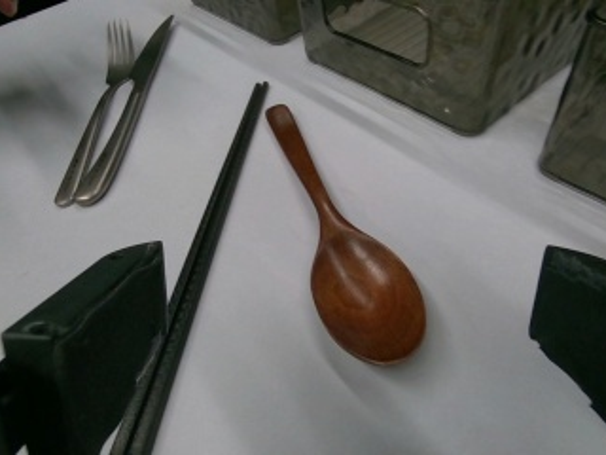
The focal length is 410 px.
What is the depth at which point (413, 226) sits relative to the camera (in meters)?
0.20

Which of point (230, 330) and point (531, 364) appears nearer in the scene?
point (531, 364)

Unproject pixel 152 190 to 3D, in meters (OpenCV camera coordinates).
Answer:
(-0.089, -0.022, 0.245)

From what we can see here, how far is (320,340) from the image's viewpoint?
168 millimetres

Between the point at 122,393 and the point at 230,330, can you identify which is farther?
the point at 230,330

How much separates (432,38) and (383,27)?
125 millimetres

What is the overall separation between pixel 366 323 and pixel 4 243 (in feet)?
0.70

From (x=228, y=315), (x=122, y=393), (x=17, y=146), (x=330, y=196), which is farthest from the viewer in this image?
(x=17, y=146)

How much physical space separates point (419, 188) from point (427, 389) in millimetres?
101

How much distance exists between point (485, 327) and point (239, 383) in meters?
0.10

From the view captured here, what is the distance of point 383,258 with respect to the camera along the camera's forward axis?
0.17 metres

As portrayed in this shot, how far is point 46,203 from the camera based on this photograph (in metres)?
0.25

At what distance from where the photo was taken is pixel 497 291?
0.17 metres

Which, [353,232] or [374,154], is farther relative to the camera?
[374,154]

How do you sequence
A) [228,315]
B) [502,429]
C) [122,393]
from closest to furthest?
[122,393] → [502,429] → [228,315]

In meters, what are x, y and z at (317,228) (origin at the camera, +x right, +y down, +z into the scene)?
(0.007, 0.000, 0.205)

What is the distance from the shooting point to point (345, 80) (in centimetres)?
28.2

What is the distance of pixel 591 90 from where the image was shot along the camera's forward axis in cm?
16.4

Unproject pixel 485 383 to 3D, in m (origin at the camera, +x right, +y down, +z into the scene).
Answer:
(0.065, 0.056, 0.146)

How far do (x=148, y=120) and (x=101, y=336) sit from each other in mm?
259

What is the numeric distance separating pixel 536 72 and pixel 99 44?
36.7 centimetres

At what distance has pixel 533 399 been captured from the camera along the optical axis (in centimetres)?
14.1

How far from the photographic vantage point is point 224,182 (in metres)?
0.23
